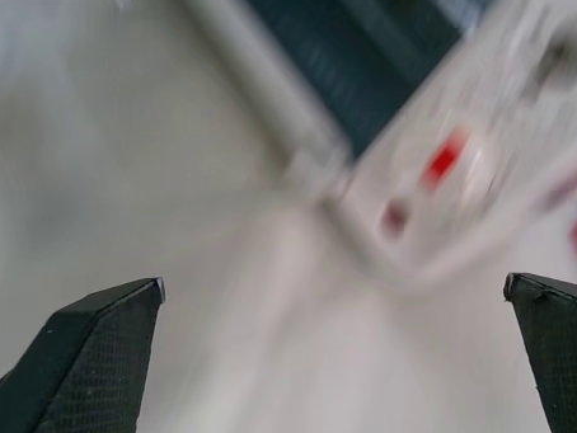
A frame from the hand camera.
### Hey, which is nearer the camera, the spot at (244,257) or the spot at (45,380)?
the spot at (45,380)

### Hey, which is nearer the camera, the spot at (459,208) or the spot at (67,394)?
the spot at (67,394)

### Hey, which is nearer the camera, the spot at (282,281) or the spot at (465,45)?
the spot at (465,45)

